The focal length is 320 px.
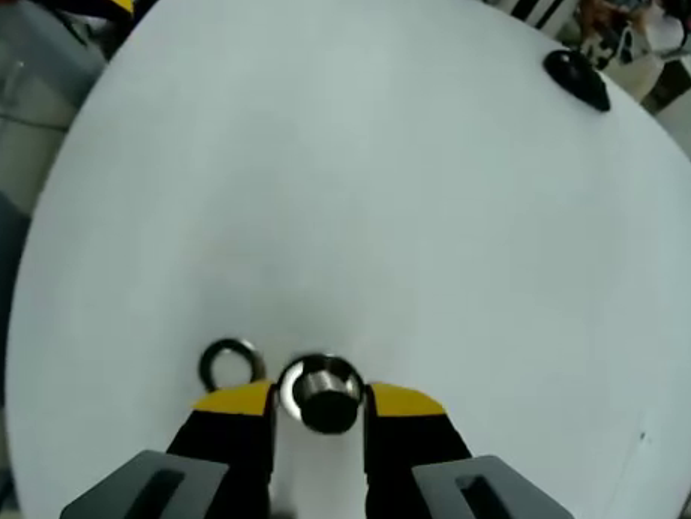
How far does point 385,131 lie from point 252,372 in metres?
0.16

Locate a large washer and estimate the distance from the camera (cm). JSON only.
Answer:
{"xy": [209, 366], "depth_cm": 14.5}

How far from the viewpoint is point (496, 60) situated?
0.774ft

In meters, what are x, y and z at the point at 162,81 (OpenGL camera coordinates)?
(-0.129, 0.129, -0.176)

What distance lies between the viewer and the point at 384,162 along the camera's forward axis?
0.19 m

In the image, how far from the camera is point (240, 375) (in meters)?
0.15

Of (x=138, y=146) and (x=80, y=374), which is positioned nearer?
(x=80, y=374)

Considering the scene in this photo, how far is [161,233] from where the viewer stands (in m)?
0.16

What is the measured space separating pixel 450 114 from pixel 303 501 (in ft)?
0.88

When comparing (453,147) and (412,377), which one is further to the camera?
(453,147)

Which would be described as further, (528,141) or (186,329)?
(528,141)

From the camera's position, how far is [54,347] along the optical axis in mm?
128

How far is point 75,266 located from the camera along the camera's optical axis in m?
0.14

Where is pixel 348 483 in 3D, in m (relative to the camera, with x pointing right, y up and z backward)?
(0.005, -0.124, -0.145)

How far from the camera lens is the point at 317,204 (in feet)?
0.57

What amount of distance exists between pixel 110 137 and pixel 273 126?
0.12 meters

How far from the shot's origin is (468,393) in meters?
0.17

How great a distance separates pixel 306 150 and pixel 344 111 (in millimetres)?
40
